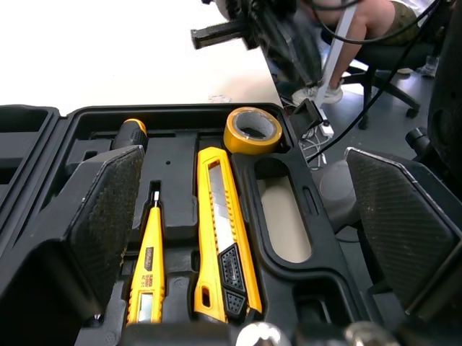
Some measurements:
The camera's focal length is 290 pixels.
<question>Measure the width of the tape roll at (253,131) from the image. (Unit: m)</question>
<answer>My estimate is 0.045 metres.</answer>
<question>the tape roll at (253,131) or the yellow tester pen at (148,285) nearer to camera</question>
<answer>That's the yellow tester pen.</answer>
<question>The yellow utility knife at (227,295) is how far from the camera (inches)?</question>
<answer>Close to 6.1 inches.</answer>
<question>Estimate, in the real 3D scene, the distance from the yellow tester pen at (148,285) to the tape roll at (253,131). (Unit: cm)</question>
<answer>About 14.7 centimetres, straight-line.</answer>
